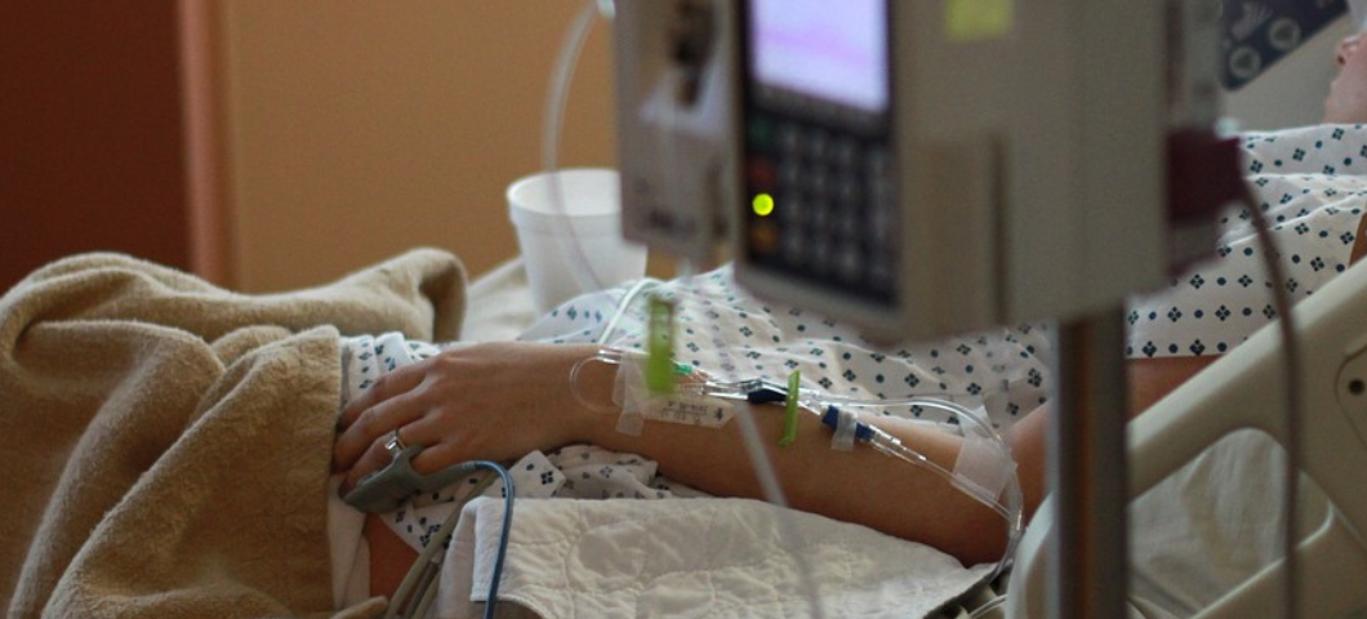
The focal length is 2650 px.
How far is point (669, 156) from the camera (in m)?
1.226
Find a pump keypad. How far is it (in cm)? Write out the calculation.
Location: (822, 205)
Edge pixels: (760, 112), (886, 302)
Size in pixels = sqrt((886 - 760)^2 + (302 - 112)^2) = 228 px
True size ≈ 10.0 cm
Distance from the camera = focal length * true size / size in pixels = 2650 * 10.0 / 228 = 116.2 cm
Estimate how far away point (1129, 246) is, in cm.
116.9
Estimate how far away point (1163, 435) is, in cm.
145.9
